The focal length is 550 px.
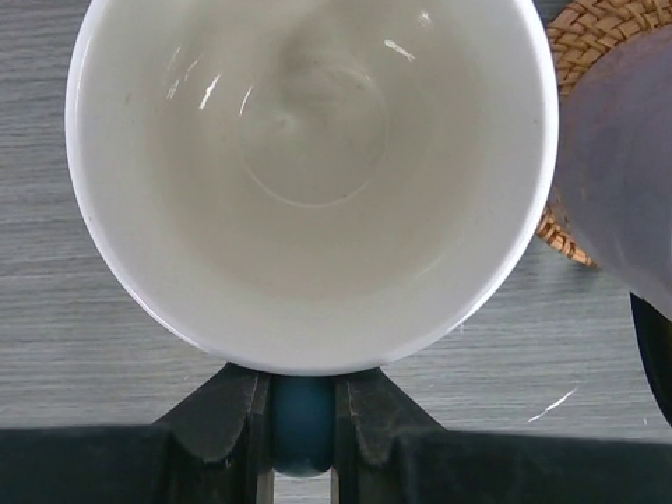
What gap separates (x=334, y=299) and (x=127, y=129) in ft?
0.167

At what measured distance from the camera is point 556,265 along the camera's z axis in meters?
0.218

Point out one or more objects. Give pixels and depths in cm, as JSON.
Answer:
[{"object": "blue mug", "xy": [308, 145], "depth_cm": 15.0}]

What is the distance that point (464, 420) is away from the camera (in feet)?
0.782

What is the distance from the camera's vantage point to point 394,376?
0.758 feet

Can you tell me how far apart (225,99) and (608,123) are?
10.2 cm

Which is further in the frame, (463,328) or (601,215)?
(463,328)

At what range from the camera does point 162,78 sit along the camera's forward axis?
107 mm

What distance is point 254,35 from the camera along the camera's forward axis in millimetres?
125

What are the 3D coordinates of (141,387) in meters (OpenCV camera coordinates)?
(-0.084, 0.058, 0.229)

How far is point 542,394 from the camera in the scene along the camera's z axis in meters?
0.235

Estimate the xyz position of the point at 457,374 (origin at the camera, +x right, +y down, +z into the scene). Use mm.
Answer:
(51, 52, 232)

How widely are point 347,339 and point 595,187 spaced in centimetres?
9.3

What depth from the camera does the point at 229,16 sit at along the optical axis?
0.114 m

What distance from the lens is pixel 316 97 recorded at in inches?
5.82

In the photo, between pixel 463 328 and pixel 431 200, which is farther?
pixel 463 328

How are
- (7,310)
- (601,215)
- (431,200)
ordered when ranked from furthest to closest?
(7,310)
(601,215)
(431,200)

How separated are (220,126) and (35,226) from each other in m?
0.118
